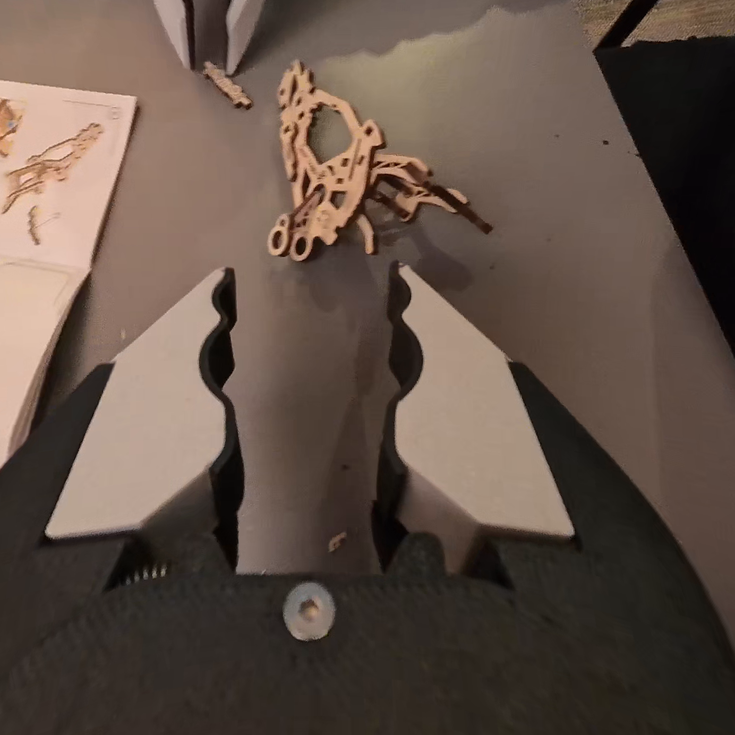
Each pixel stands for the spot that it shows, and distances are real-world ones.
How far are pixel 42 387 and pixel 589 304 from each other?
9.27 inches

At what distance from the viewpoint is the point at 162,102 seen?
0.182 m

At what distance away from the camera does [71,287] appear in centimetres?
16.3

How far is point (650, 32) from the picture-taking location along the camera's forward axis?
41.59 inches

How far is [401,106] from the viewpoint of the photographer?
0.199 m

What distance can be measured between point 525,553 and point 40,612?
0.207 ft

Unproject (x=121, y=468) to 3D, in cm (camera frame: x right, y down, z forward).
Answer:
(-4.0, 1.6, 6.7)

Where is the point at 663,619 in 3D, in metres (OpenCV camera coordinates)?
(0.035, 0.029, 0.062)

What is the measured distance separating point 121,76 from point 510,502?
243 mm

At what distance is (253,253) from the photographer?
181 mm

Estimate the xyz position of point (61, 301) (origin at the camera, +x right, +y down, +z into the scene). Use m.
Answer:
(-0.128, -0.028, 0.160)

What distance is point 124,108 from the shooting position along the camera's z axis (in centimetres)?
17.7

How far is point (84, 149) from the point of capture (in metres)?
0.173

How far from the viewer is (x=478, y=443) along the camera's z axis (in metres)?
0.079

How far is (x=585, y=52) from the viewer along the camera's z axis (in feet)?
0.709
